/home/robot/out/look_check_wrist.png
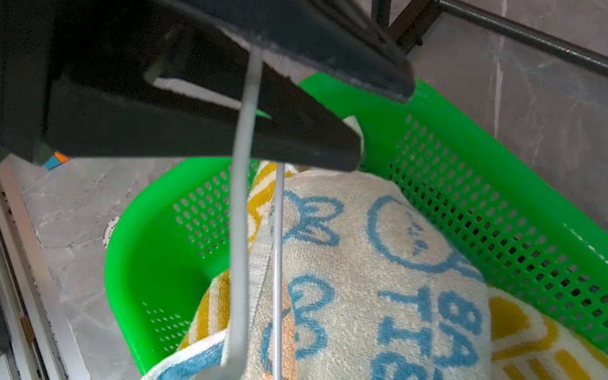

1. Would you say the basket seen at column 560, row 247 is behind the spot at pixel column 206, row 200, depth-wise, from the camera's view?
no
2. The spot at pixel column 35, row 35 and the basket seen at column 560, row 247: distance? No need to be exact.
29 cm
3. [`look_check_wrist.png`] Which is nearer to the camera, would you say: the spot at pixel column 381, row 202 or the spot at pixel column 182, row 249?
the spot at pixel column 381, row 202
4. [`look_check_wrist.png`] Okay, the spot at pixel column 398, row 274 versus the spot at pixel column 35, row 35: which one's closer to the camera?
the spot at pixel column 35, row 35
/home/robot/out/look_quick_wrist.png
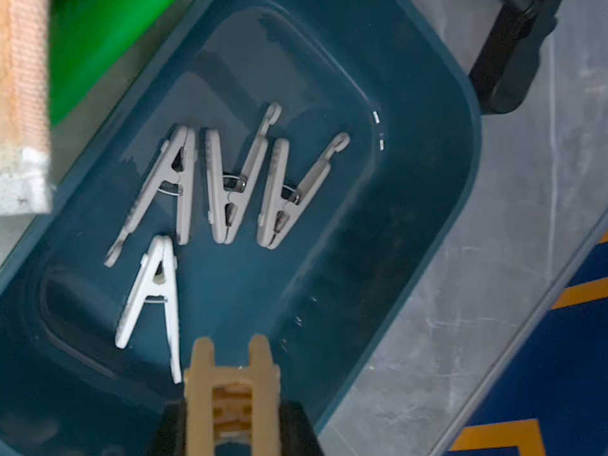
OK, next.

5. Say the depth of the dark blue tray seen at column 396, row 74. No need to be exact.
24 cm
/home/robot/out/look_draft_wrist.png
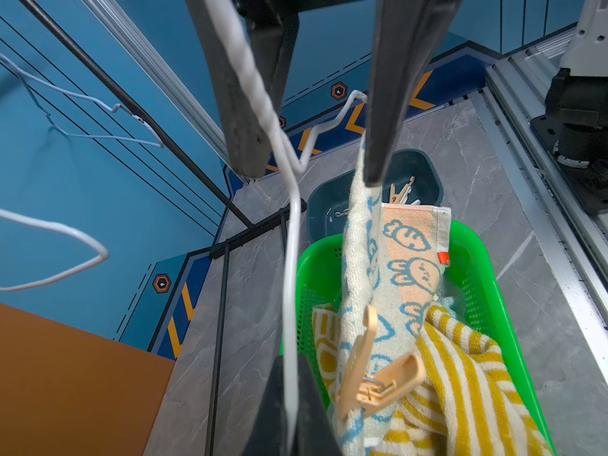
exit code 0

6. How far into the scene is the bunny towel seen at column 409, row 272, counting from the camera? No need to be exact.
28 cm
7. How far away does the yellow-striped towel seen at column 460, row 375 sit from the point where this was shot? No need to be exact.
23 cm
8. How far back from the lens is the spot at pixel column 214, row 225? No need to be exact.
79 cm
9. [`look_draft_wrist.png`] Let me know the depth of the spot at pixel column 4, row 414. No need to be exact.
36 cm
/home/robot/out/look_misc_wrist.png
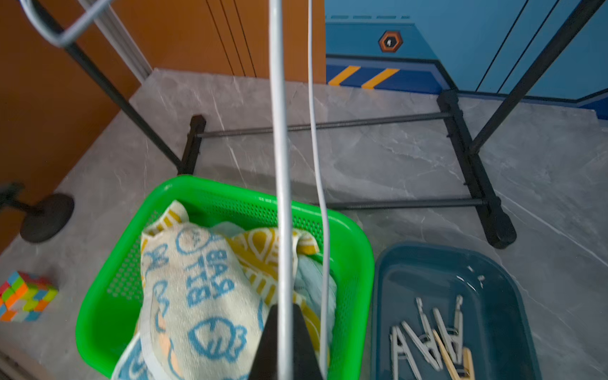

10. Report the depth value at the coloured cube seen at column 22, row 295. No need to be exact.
38 cm
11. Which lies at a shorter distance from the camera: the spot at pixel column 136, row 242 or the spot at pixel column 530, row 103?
the spot at pixel column 136, row 242
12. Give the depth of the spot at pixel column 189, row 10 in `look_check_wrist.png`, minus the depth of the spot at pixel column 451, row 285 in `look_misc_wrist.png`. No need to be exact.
-29 cm
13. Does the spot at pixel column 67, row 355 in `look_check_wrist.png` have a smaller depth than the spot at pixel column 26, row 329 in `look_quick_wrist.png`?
no
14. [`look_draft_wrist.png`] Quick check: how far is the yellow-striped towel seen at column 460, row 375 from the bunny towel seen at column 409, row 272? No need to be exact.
9 cm
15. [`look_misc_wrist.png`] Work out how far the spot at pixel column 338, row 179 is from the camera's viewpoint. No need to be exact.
48 cm
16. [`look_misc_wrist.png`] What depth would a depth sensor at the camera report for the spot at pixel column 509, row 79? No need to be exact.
50 cm
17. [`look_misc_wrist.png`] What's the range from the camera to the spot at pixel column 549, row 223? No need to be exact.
41 cm
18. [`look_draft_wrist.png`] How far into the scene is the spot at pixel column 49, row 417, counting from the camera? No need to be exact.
40 cm
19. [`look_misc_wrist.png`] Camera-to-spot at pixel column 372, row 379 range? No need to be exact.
29 cm
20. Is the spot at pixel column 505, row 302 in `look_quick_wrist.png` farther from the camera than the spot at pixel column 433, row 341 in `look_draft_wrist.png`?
yes
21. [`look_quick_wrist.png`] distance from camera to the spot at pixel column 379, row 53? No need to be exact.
23 cm
